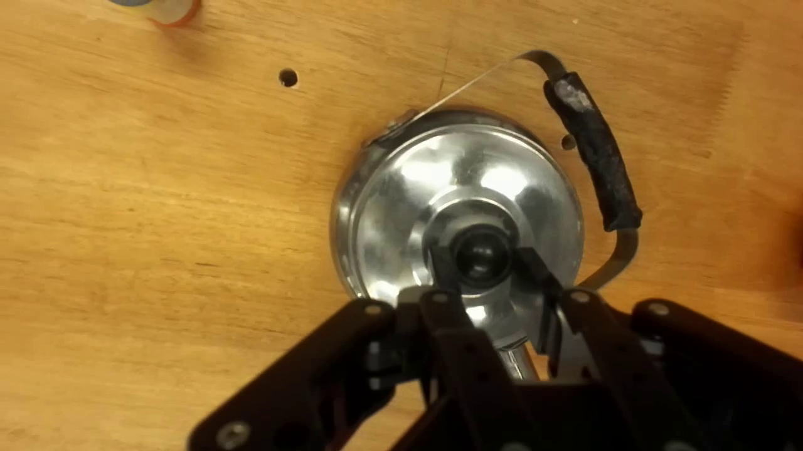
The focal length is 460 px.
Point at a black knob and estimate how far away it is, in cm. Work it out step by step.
Position in the image: (480, 243)
Opposite edges: (475, 225), (491, 287)
Apparent size = sqrt((491 - 475)^2 + (287 - 225)^2) = 64 px
Actual size: about 2.4 cm
Distance from the camera = focal length * actual size / apparent size = 460 * 2.4 / 64 = 17.2 cm
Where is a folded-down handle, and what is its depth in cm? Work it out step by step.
Position in the image: (569, 99)
Opposite edges: (561, 75), (629, 228)
Apparent size = sqrt((629 - 561)^2 + (228 - 75)^2) = 167 px
Actual size: about 7.5 cm
Distance from the camera = focal length * actual size / apparent size = 460 * 7.5 / 167 = 20.7 cm
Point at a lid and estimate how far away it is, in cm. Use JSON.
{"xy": [464, 174], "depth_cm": 18.6}
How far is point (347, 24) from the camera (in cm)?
23.4
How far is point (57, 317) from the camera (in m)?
0.250
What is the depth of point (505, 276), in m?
0.177
